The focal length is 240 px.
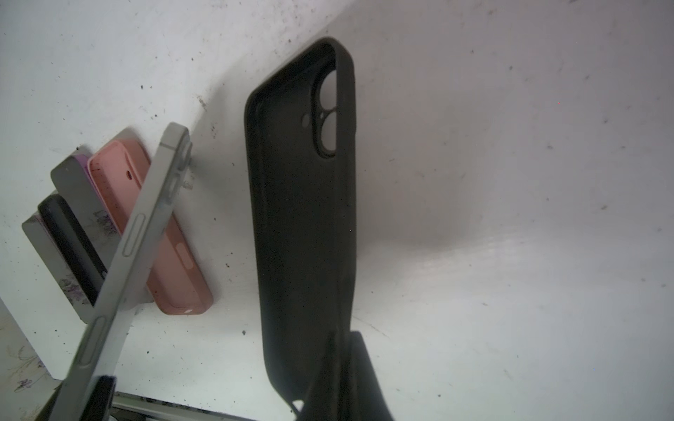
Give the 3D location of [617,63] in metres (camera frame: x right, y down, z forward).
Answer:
(0.095, -0.047, 0.082)

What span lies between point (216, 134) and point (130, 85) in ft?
0.27

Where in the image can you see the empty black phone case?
(299, 218)

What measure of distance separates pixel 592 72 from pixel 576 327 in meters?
0.10

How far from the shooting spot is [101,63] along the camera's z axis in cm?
17.4

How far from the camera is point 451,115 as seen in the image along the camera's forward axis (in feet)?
0.34

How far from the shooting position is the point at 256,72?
5.16 inches

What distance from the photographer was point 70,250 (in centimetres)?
27.9

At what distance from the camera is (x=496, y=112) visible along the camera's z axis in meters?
0.10

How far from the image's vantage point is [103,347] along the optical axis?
0.10 metres

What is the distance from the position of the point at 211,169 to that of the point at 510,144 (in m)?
0.17

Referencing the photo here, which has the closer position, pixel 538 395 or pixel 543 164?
pixel 543 164

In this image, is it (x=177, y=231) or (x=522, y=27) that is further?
(x=177, y=231)

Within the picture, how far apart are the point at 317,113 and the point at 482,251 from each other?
103 millimetres

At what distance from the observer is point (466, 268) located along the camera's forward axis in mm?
121

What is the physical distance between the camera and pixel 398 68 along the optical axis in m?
0.11

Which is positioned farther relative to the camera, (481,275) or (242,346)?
(242,346)

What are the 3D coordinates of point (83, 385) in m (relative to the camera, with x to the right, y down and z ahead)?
(-0.109, 0.070, 0.100)
